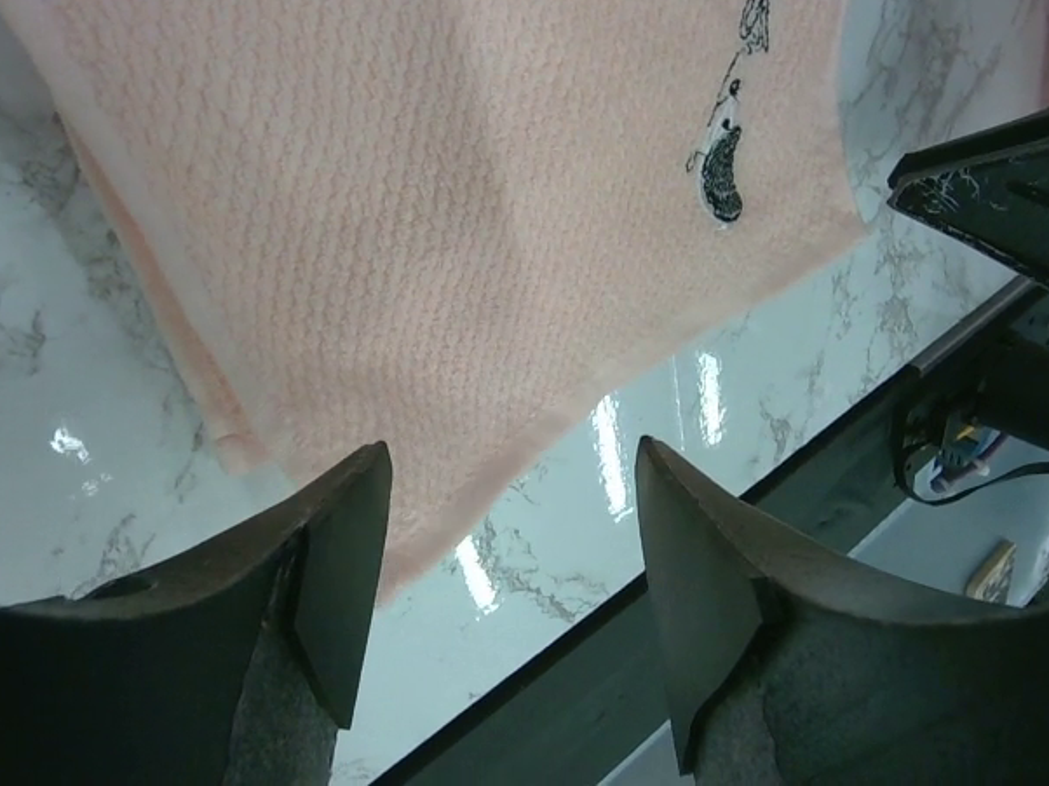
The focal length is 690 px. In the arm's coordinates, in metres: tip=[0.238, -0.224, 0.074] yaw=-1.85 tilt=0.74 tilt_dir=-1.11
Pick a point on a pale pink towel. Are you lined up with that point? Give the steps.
Pale pink towel: pixel (415, 189)
Spot straight below the gripper: (385, 359)
Error right in the image ≈ 0.013 m
Error up in the image ≈ 0.048 m
Image right, in the arm's axes = (cos(yaw), sin(yaw)) = (cos(-1.85), sin(-1.85)) = (-0.276, -0.961)
Image up, in the arm's axes = (-sin(yaw), cos(yaw)) = (0.961, -0.276)
Move = error right × image right + error up × image up = 0.013 × (-0.276, -0.961) + 0.048 × (0.961, -0.276) = (0.043, -0.026) m
Target = tip + move = (0.238, -0.224) + (0.043, -0.026) = (0.281, -0.250) m
Distance to move = √(0.043² + (-0.026)²) = 0.050 m
Lined up (within 0.02 m)? 0.050 ≥ 0.02, so no
